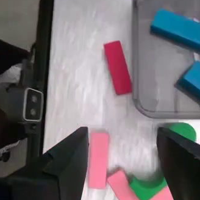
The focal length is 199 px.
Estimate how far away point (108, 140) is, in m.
0.27
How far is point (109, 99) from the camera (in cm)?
29.2
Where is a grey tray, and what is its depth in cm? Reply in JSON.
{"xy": [139, 104], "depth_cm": 28.0}
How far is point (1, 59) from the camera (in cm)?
82.7
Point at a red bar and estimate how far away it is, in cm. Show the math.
Location: (118, 68)
Edges: (111, 42), (125, 94)
Apparent size = √((125 - 111)² + (94 - 42)²) = 54 px
Physical size ≈ 7.8 cm
Distance = focal length · physical size / apparent size = 199 · 7.8 / 54 = 28.7 cm
